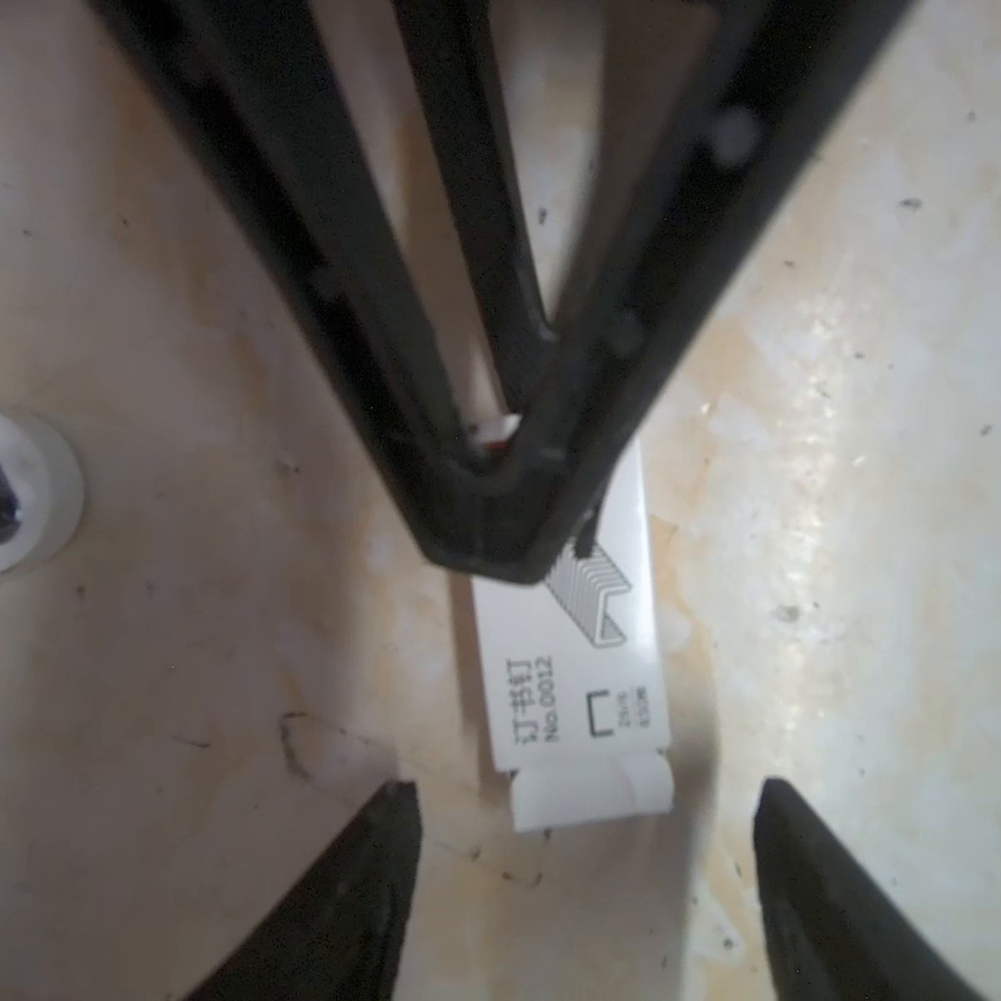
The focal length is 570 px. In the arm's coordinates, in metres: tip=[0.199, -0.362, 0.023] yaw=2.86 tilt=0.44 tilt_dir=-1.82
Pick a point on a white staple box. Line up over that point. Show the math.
White staple box: at (570, 676)
Going straight down, the gripper lands at: (579, 813)
Offset right in the image ≈ -0.001 m
Offset up in the image ≈ 0.023 m
Image right, in the arm's axes = (cos(yaw), sin(yaw)) = (cos(2.86), sin(2.86)) = (-0.961, 0.278)
Image up, in the arm's axes = (-sin(yaw), cos(yaw)) = (-0.278, -0.961)
Move = offset right × image right + offset up × image up = -0.001 × (-0.961, 0.278) + 0.023 × (-0.278, -0.961) = (-0.005, -0.022) m
New position = tip + move = (0.199, -0.362) + (-0.005, -0.022) = (0.194, -0.384) m
Distance to move = √((-0.005)² + (-0.022)²) = 0.023 m
Already lined up (within 0.02 m)? 0.023 ≥ 0.02, so no
